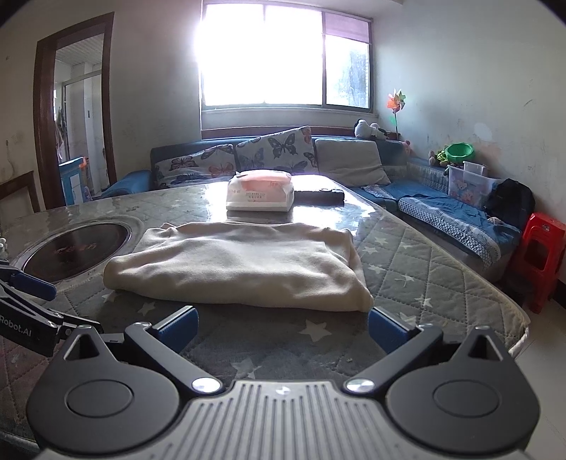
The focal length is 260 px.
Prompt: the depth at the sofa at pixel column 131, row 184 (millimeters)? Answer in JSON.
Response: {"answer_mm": 1400}

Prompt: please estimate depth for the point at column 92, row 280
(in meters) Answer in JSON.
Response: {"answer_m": 0.272}

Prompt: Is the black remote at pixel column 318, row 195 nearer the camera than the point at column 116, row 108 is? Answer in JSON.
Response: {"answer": true}

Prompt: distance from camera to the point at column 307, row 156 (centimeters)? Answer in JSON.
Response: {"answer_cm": 203.4}

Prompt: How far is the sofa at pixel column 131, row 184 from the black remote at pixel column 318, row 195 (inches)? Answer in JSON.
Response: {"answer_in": 53.2}

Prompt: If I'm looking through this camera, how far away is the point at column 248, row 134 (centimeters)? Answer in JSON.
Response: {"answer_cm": 228.5}

